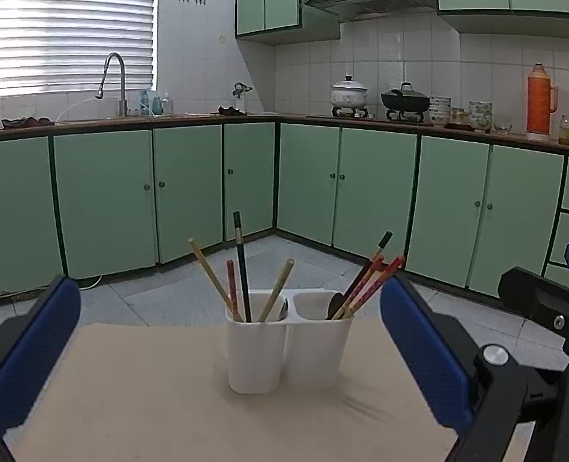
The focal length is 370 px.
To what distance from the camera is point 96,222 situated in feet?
5.014

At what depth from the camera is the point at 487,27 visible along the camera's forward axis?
1.559 meters

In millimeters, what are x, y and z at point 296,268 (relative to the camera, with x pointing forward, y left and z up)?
(2011, -67, -203)

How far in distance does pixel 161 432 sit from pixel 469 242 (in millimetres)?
1603

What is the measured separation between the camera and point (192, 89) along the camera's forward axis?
7.643 feet

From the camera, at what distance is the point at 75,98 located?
1.758m

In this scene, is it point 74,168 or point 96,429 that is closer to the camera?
point 96,429

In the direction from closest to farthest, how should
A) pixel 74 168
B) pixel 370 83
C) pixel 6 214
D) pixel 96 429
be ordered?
pixel 96 429 → pixel 6 214 → pixel 74 168 → pixel 370 83

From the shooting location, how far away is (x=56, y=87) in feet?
5.429

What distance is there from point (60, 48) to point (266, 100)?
1.676 meters

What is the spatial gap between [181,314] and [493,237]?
142.7 cm

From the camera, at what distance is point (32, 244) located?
4.365 feet

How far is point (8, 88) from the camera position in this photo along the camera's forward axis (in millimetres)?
1446

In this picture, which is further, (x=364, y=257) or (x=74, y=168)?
(x=364, y=257)

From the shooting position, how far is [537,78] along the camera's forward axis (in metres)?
1.279

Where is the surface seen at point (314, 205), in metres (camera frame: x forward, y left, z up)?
(2.201, -0.179, 0.148)

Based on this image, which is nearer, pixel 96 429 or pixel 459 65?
pixel 96 429

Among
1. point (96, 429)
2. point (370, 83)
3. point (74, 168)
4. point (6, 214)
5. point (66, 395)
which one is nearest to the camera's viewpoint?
point (96, 429)

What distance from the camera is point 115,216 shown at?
1.587m

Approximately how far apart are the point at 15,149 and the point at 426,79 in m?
2.265

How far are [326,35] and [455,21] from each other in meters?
1.042

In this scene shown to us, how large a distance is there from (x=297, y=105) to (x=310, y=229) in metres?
1.116

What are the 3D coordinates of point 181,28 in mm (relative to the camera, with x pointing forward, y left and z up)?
(2126, 665, 1346)
